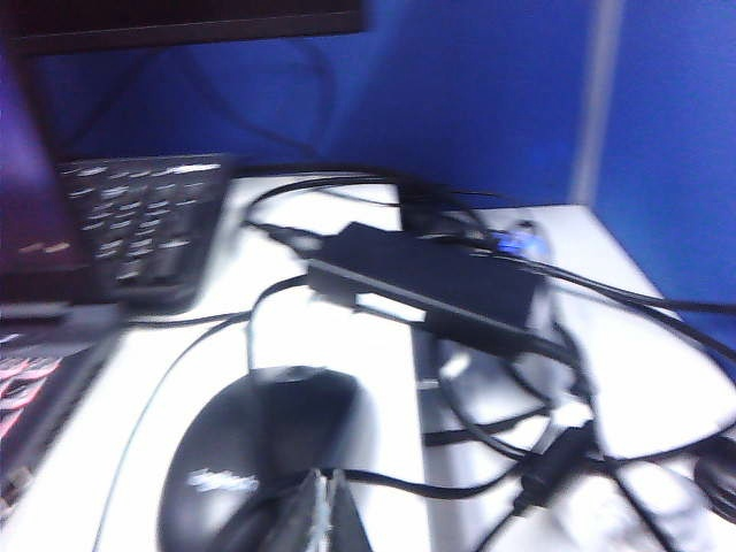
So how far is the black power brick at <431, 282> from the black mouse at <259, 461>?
around 15.0 cm
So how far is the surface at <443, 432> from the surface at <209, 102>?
around 38.0 cm
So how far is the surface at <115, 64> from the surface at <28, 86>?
around 30.3 cm
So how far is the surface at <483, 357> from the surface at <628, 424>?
around 9.3 cm
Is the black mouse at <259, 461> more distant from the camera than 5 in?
yes
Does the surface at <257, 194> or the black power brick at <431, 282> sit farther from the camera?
the surface at <257, 194>
